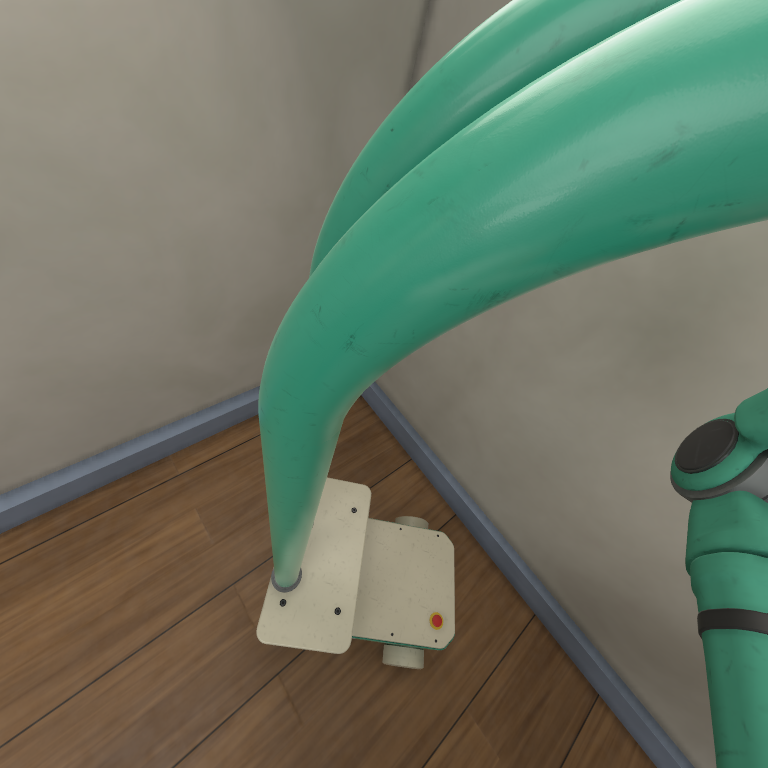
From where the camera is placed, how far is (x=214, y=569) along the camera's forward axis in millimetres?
1253

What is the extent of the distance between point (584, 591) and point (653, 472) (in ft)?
2.003

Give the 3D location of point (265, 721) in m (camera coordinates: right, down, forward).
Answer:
(-0.362, 1.032, 1.063)

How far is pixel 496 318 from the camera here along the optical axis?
1040mm

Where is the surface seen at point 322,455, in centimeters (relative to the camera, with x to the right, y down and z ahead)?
(-4.5, 5.3, 25.6)

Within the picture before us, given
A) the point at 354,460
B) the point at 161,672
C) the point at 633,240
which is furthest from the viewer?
the point at 354,460

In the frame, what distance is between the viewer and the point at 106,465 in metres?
1.246

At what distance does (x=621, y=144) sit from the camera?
0.085 m

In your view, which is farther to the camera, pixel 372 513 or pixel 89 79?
pixel 372 513

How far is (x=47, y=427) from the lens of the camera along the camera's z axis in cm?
104.7

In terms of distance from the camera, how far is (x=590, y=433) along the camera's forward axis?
0.953 meters

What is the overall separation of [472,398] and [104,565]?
139.6 cm

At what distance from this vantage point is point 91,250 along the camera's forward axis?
0.777m

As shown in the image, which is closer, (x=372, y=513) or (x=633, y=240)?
(x=633, y=240)

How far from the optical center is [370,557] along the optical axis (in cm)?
119.4

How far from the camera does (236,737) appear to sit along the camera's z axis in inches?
40.55

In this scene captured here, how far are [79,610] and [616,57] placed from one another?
1656 mm

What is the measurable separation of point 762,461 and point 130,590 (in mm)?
1597

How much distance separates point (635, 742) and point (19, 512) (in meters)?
2.286

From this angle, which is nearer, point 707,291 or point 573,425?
point 707,291

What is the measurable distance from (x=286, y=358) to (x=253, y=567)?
4.525 ft

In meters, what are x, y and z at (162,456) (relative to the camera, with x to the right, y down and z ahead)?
(-0.901, 0.295, 1.415)

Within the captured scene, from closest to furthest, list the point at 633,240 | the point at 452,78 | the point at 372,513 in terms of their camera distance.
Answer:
the point at 633,240
the point at 452,78
the point at 372,513
